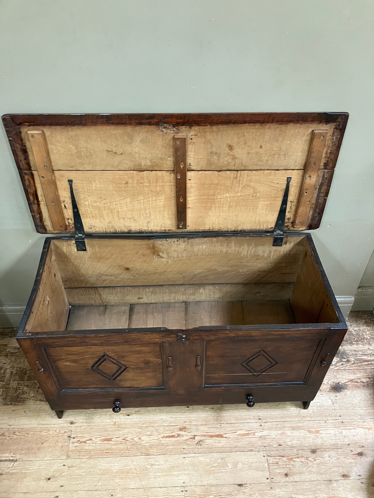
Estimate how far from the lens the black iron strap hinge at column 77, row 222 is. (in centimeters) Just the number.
183.3
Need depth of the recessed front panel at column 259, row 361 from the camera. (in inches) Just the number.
66.1
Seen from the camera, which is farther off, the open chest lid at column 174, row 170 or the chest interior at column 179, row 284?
chest interior
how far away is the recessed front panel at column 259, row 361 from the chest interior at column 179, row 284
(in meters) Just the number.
0.548
